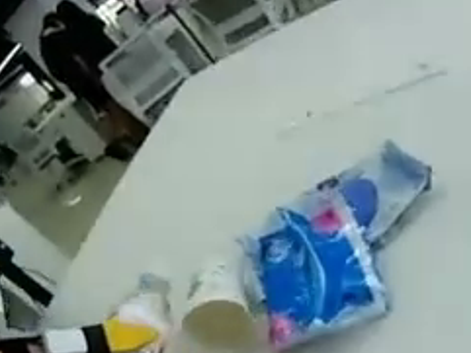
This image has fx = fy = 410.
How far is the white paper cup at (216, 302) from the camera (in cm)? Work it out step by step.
Real size ≈ 5.6 cm
Endpoints: (183, 308), (245, 298)
Size in pixels = sqrt((245 - 183)^2 + (308 - 298)^2) = 63 px
Depth = focal length * real size / size in pixels = 410 * 5.6 / 63 = 36.4 cm
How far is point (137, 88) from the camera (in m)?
2.996
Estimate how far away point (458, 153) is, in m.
0.362
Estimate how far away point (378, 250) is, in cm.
35.4
